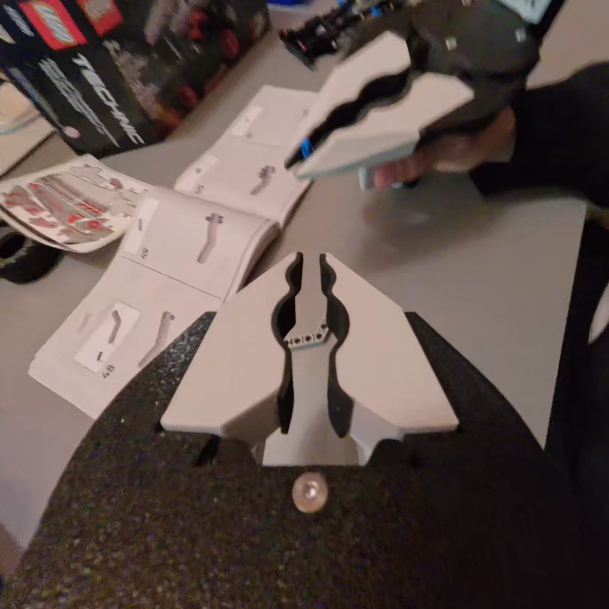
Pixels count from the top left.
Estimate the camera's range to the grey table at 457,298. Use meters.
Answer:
approximately 0.217 meters
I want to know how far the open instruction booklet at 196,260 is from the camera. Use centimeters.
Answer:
approximately 24.6 centimeters
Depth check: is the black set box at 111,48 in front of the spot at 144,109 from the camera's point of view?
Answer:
yes
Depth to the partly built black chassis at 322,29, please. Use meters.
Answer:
approximately 0.366 meters
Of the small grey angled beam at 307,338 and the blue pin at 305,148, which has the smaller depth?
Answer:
the blue pin
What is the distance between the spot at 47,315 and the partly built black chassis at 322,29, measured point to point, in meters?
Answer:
approximately 0.452 meters
